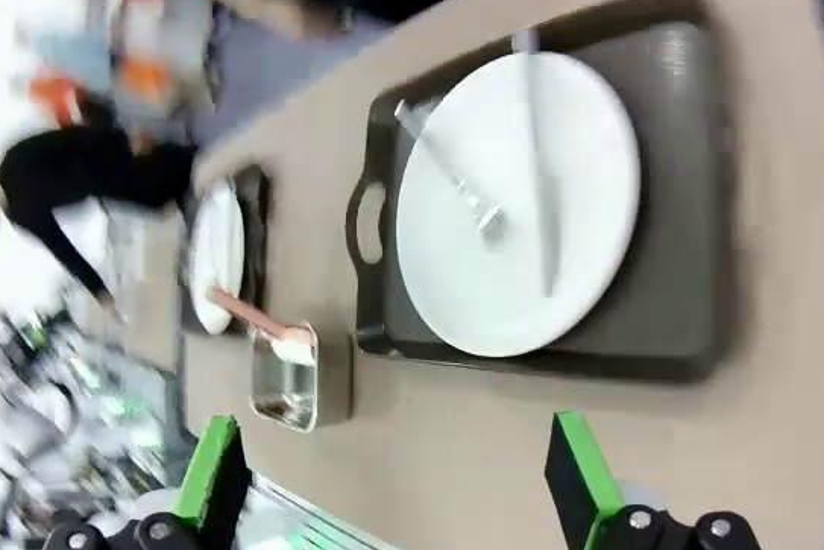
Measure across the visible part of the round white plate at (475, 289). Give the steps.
Real span ≈ 25.7 cm
Opposite edges: (476, 354), (558, 55)
Span in the image = √((558 - 476)² + (354 - 55)²) = 310 px
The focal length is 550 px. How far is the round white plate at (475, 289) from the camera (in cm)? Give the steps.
Distance = focal length × real span / span in the image = 550 × 25.7 / 310 = 45.6 cm
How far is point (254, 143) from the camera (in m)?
0.927
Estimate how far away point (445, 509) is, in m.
0.507
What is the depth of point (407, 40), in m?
0.608
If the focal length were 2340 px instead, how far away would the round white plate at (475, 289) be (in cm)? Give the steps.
Distance = focal length × real span / span in the image = 2340 × 25.7 / 310 = 194.0 cm
